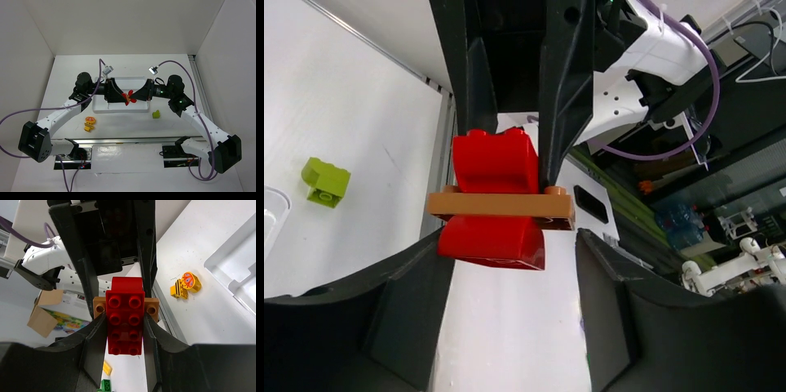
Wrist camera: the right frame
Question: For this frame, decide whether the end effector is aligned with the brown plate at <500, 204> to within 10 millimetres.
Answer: No.

